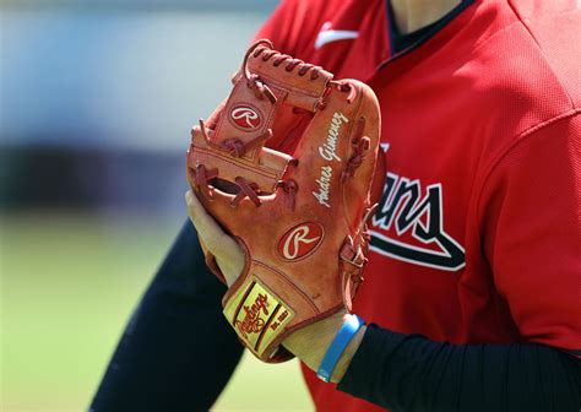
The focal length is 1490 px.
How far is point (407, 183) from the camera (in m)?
1.440
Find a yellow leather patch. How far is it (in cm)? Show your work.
Position in the image: (258, 314)
Endpoints: (244, 283), (269, 343)
Apparent size = √((269 - 244)² + (343 - 283)²) = 65 px
Real size ≈ 5.9 cm
Distance from the camera = focal length × real size / apparent size = 1490 × 5.9 / 65 = 135.2 cm
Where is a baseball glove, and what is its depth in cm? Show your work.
Position in the image: (288, 193)
Endpoints: (286, 359), (291, 58)
Apparent size = √((291 - 286)² + (359 - 58)²) = 301 px
Real size ≈ 27.3 cm
Distance from the camera = focal length × real size / apparent size = 1490 × 27.3 / 301 = 135.1 cm
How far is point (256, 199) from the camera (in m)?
1.348
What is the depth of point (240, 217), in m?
1.354
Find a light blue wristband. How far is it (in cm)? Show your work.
Position in the image: (338, 346)
Endpoints: (320, 378), (357, 315)
Apparent size = √((357 - 320)² + (378 - 315)²) = 73 px
Real size ≈ 6.5 cm
Distance from the camera = focal length × real size / apparent size = 1490 × 6.5 / 73 = 132.7 cm
